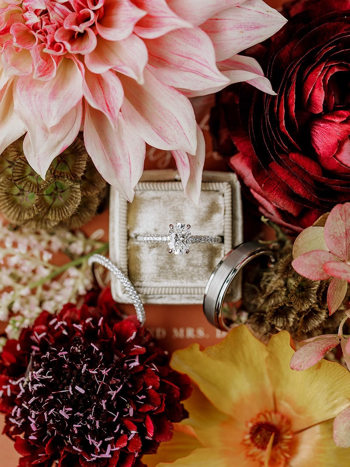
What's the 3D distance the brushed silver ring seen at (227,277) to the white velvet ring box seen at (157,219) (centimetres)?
~3.5cm
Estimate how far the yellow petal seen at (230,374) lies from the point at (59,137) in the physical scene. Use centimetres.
~10.4cm
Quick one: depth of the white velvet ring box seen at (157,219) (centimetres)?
~25.1cm
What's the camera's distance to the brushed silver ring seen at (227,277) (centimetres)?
~23.7cm
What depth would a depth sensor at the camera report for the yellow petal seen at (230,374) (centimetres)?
~24.3cm
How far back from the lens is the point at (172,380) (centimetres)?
~23.5cm
